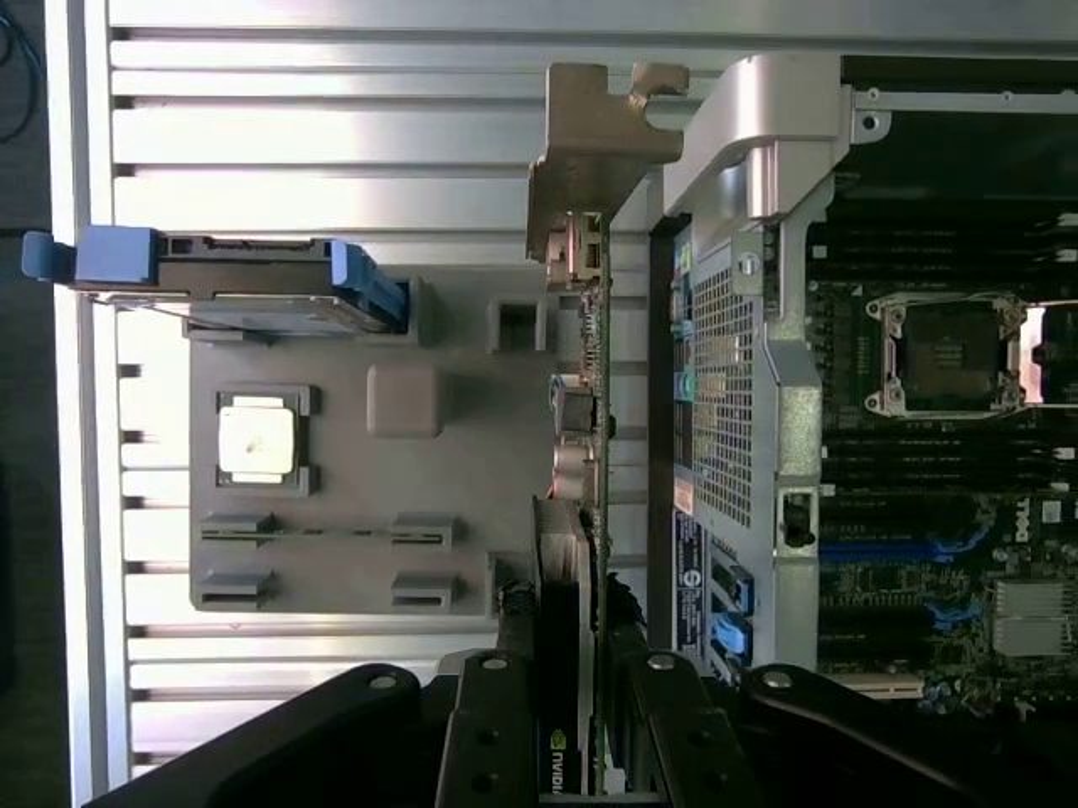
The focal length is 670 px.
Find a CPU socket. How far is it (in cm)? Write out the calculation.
Pixel: (952, 352)
Endpoints: (883, 356), (1019, 356)
Apparent span = 1019 - 883 = 136 px
Real span ≈ 8.2 cm
Distance from the camera = focal length * real span / apparent span = 670 * 8.2 / 136 = 40.4 cm
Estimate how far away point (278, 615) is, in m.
0.406
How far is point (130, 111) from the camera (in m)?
0.397
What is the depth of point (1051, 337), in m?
0.396
